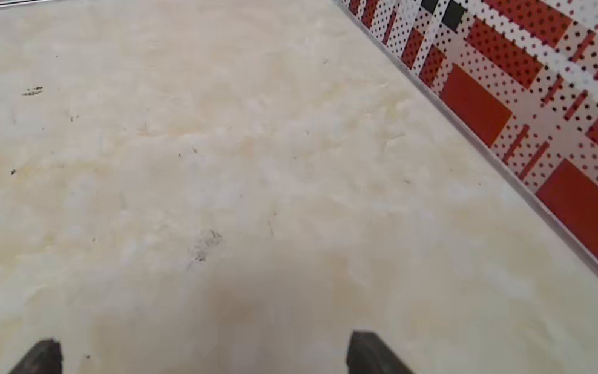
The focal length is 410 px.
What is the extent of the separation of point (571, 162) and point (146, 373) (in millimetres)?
313

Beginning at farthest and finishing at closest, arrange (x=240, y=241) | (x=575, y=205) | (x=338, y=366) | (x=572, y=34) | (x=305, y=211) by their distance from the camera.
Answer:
(x=575, y=205) → (x=572, y=34) → (x=305, y=211) → (x=240, y=241) → (x=338, y=366)

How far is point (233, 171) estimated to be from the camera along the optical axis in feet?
0.878

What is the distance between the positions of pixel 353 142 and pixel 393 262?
0.088 m

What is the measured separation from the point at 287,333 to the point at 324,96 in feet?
0.590

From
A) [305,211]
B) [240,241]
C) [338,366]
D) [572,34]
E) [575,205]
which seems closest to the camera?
[338,366]

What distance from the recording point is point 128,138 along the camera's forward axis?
26.8 cm

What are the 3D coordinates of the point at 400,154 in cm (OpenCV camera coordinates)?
(6.5, -2.3, 30.4)

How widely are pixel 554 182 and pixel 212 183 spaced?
0.256 meters

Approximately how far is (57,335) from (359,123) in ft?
0.775

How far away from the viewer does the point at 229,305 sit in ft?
0.705

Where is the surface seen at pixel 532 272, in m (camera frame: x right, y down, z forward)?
(0.121, 0.041, 0.264)

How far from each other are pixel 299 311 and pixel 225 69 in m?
0.199

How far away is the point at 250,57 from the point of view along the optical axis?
1.141 ft

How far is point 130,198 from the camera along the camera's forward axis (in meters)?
0.240

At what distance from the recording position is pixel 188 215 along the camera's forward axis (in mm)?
242

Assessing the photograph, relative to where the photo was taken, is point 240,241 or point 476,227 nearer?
point 240,241

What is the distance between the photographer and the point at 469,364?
225 millimetres

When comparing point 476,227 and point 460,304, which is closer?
point 460,304

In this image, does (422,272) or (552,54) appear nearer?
(422,272)

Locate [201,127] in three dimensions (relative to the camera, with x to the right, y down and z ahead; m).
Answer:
(-0.072, -0.041, 0.287)

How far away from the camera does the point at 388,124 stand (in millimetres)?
321

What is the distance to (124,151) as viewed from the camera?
261 millimetres
